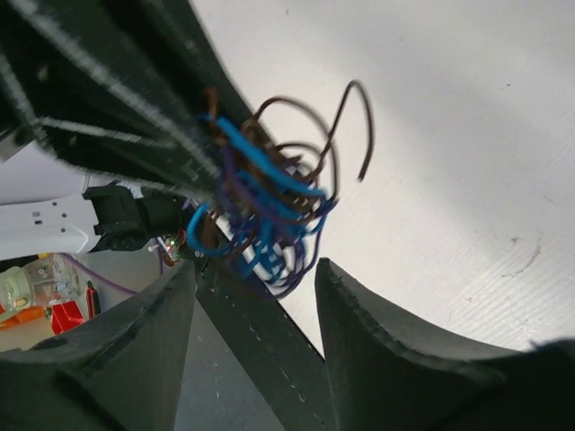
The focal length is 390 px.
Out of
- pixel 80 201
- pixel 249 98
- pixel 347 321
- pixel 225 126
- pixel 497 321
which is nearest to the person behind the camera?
pixel 347 321

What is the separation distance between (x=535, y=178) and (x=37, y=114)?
30.1 centimetres

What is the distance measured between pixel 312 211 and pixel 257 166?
0.023 meters

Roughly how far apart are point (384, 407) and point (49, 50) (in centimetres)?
12.8

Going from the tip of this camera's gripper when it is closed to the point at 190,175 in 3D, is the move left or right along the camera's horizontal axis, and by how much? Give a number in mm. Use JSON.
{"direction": "left", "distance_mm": 19}

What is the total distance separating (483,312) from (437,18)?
23.1cm

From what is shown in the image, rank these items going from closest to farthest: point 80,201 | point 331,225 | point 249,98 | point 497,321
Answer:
point 497,321
point 331,225
point 249,98
point 80,201

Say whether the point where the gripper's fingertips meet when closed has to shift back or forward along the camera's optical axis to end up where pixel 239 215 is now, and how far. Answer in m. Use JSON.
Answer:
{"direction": "back", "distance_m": 0.027}

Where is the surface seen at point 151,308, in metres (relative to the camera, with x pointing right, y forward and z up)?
(-0.033, 0.089, -0.022)

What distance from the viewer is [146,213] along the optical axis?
0.544 m

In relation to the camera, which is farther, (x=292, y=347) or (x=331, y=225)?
(x=292, y=347)

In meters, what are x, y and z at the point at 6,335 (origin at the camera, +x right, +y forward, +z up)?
(-1.849, 2.371, -0.790)

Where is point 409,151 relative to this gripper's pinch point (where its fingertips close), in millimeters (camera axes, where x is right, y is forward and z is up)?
(116, 186, 73)

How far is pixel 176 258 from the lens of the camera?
603 millimetres

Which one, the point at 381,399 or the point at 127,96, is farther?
the point at 127,96

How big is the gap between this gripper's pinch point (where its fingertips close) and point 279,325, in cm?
34.9

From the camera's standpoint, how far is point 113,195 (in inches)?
20.65

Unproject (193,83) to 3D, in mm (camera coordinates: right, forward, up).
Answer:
(-30, 121, 42)

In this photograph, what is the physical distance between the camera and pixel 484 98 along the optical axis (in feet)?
0.963

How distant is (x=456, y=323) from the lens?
333mm

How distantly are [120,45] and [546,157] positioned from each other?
28.1 centimetres

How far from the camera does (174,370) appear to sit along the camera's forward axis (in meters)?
0.102

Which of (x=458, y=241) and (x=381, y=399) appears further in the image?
(x=458, y=241)

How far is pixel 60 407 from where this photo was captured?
48 millimetres

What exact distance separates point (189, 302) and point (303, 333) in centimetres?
34.9

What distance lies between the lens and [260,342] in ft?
1.657

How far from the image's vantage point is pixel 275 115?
0.422 metres
